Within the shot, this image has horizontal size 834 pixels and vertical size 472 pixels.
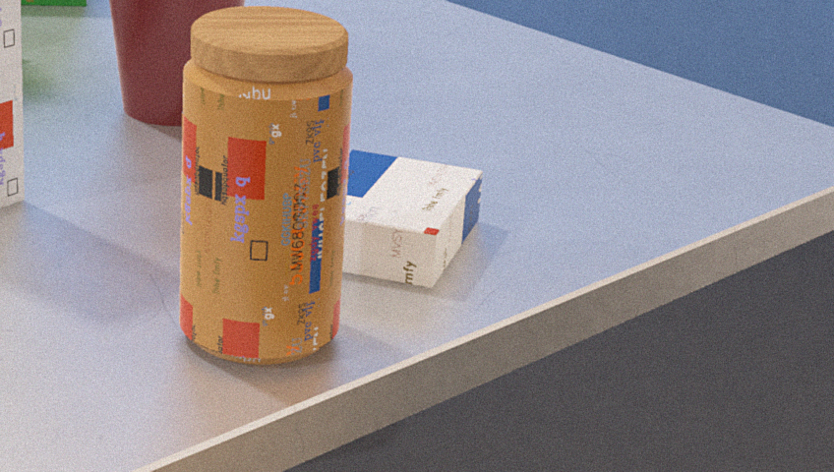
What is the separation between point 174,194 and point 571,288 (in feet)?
0.731

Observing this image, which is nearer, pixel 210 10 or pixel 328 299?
pixel 328 299

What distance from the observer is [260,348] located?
0.752 meters

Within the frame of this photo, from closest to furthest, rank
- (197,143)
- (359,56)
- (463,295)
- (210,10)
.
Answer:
1. (197,143)
2. (463,295)
3. (210,10)
4. (359,56)

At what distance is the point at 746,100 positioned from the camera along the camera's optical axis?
3.762 ft

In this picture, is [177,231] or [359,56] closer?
[177,231]

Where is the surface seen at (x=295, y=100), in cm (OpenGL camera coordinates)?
(-4.9, 5.5, -71.0)

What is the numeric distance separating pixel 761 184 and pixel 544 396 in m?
1.732

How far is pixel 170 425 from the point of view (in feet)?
2.322

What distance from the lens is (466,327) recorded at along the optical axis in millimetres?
808

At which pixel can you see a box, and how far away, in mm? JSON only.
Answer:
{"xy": [406, 216], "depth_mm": 850}

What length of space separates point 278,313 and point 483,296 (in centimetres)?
13.1

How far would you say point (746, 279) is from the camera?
3.181 meters

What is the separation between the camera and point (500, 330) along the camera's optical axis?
0.816m

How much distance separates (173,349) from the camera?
0.768 m

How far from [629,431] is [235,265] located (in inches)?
77.07

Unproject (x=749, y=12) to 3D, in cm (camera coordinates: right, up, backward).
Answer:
(62.8, 42.2, -332.0)

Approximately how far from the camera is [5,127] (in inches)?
34.81
